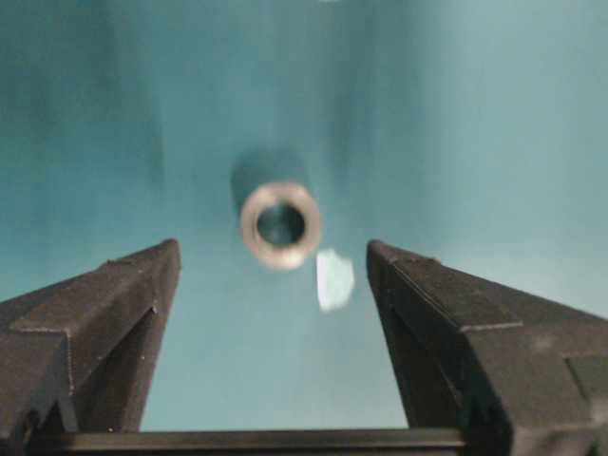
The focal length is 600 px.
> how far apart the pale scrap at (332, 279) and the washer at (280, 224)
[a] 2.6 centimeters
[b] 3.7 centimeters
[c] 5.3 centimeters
[a] 2.6 centimeters
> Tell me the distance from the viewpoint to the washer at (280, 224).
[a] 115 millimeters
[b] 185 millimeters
[b] 185 millimeters
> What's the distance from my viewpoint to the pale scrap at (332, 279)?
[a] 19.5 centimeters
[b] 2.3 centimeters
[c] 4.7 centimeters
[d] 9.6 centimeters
[a] 19.5 centimeters
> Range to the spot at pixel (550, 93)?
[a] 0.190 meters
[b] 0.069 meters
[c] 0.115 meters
[a] 0.190 meters
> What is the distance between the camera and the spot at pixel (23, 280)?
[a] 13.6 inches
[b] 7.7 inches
[b] 7.7 inches
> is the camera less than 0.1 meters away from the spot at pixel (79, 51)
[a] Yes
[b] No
[b] No
